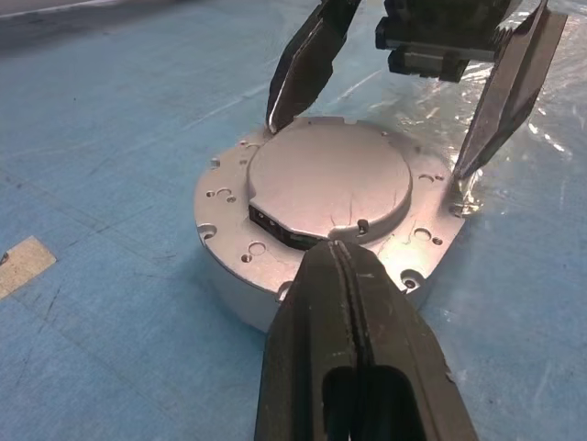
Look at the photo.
The estimated distance from the surface at <535, 185> to the surface at <204, 407> is 8in.
Going straight from the surface at <487, 191> to the surface at <447, 218> covers 4in.
From where the picture was taken, the surface at <447, 218> is about 5in away.
The distance between the camera and the surface at <422, 205> comes out to 5in.
The camera is separated from the surface at <204, 407> by 4in.
In camera coordinates, the surface at <487, 191> has a depth of 8in.
The picture puts the surface at <429, 70> at a depth of 6in.
